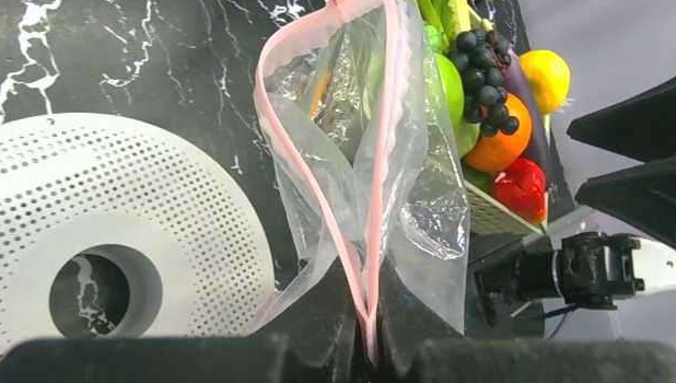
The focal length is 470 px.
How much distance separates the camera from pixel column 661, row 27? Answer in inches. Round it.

approximately 27in

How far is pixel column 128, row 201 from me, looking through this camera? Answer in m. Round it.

approximately 0.27m

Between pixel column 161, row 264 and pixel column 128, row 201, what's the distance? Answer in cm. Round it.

approximately 4cm

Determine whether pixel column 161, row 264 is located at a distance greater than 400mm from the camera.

no

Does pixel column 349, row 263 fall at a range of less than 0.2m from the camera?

yes

